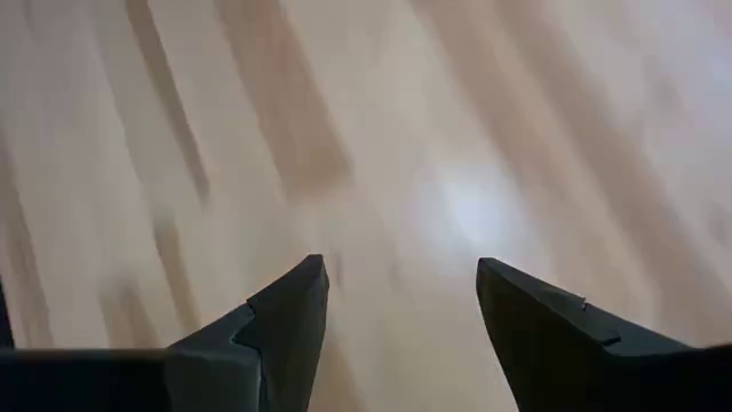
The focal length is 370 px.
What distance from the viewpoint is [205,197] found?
0.808 ft

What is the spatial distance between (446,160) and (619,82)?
0.426 ft

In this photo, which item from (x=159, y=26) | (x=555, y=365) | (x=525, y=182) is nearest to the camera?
(x=555, y=365)

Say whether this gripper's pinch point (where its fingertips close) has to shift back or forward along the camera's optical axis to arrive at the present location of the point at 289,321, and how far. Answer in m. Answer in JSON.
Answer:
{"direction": "back", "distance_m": 0.038}

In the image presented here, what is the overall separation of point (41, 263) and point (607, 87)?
1.291ft

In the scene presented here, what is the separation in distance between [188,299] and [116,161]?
11.2cm

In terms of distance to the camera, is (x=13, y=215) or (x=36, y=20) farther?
(x=36, y=20)

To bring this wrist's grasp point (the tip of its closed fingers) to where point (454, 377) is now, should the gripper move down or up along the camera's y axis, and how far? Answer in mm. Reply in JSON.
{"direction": "down", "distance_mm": 78}

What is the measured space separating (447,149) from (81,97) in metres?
0.27

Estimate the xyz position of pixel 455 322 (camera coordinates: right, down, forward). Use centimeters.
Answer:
(4.9, 6.7, 21.9)

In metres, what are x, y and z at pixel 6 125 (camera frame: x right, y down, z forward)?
(-0.265, -0.060, 0.267)

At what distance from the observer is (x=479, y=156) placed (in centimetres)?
24.2

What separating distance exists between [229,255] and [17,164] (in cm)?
17.2

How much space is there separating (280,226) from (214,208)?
4.7 centimetres

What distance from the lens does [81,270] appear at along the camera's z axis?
239mm

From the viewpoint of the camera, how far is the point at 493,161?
24.1cm

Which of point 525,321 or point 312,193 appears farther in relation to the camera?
point 312,193

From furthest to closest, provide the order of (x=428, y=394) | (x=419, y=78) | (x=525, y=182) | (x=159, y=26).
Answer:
(x=159, y=26), (x=419, y=78), (x=525, y=182), (x=428, y=394)

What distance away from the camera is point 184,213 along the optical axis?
0.802ft

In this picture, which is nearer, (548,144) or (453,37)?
(548,144)

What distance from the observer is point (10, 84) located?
27.5cm

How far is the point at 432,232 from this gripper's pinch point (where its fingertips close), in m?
0.13

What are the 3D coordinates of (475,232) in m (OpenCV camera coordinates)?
(0.064, 0.015, 0.231)

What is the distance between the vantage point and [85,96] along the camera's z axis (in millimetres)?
270

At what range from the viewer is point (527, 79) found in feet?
0.83

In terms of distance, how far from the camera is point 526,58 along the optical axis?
25.7 cm

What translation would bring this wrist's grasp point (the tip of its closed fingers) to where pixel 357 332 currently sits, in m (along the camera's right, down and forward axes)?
(-0.019, 0.055, 0.112)
